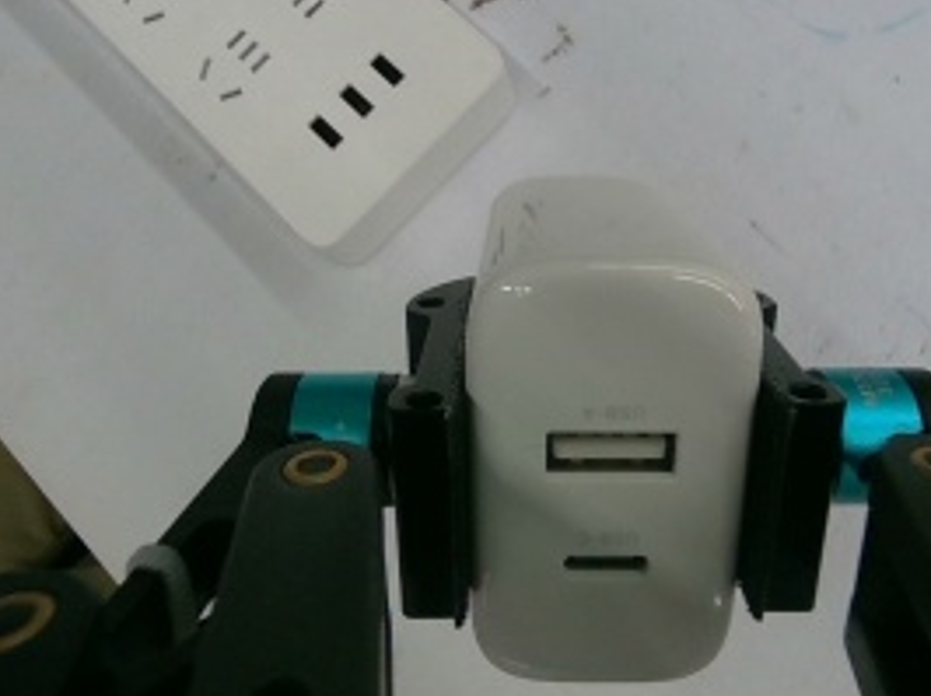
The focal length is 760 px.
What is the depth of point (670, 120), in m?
0.26
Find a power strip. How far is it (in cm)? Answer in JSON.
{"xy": [327, 71], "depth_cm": 24.7}
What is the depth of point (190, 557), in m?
0.07
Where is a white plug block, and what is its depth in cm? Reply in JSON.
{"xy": [614, 320], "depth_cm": 7.6}
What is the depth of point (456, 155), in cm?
25.5
